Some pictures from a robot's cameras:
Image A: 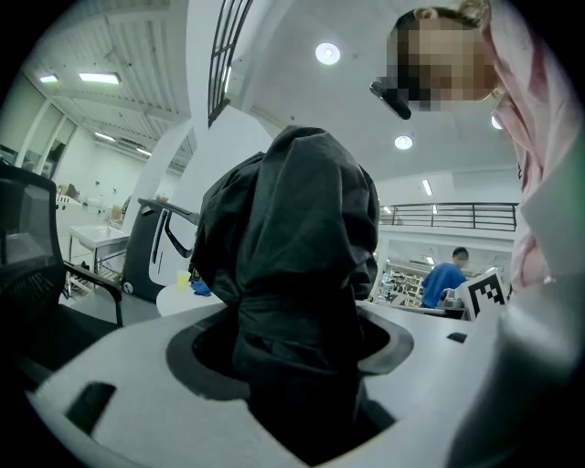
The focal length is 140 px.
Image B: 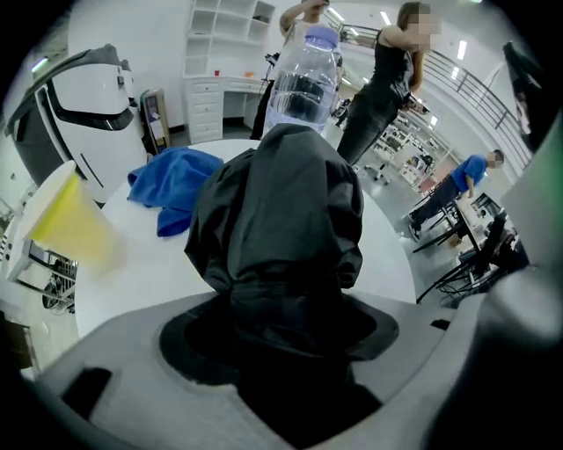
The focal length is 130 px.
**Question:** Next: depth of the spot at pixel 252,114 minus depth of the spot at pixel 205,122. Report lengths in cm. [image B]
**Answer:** 53

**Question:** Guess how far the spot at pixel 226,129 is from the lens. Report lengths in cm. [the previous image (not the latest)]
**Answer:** 250

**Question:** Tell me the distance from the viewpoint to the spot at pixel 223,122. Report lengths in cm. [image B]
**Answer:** 175

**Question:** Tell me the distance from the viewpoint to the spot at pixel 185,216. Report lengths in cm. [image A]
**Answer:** 122

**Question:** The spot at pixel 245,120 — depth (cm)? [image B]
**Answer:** 188

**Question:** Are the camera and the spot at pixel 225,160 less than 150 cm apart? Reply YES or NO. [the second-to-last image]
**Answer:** NO.

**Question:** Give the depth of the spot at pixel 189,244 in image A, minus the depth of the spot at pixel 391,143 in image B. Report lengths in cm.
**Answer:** -139

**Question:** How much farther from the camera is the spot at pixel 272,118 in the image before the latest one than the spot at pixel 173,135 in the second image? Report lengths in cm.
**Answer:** 385

